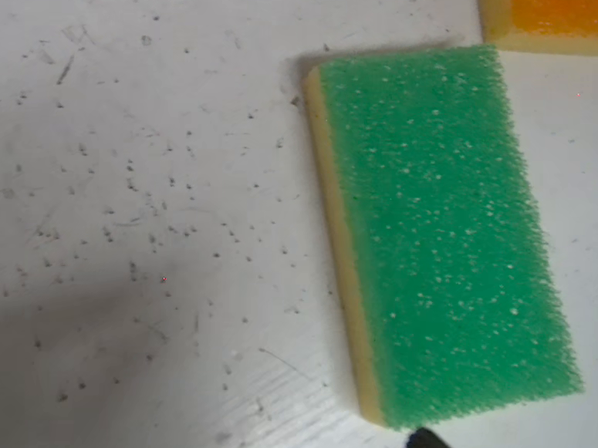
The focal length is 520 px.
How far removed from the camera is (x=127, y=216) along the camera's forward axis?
0.567 feet

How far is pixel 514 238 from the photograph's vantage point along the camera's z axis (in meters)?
0.200

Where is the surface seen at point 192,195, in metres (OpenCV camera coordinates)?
(-0.039, -0.010, 0.182)

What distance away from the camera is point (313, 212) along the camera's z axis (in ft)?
0.649

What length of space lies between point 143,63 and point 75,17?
1.19 inches

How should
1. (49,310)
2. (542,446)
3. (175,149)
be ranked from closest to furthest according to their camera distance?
(49,310) < (175,149) < (542,446)

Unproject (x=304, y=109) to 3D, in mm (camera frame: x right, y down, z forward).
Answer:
(0, -41, 201)

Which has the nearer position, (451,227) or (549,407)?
(451,227)

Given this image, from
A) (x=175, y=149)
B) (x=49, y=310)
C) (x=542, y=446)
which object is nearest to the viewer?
(x=49, y=310)

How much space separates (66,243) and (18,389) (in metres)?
0.045

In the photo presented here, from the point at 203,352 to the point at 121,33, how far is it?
11.0 cm

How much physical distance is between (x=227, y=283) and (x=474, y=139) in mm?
98

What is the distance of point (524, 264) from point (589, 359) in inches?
2.15

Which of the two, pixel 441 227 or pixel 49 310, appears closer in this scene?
pixel 49 310

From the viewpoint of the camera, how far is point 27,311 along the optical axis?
15.8 cm

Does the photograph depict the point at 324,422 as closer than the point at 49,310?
No

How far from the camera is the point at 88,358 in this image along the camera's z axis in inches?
6.48

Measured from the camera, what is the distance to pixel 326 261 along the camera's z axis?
0.649ft

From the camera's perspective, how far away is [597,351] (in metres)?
0.233

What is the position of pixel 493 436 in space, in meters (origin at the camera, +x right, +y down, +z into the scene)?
(0.063, 0.067, 0.214)

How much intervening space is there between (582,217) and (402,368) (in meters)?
0.105

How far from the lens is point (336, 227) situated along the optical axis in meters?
0.193

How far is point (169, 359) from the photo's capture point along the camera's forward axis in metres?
0.174
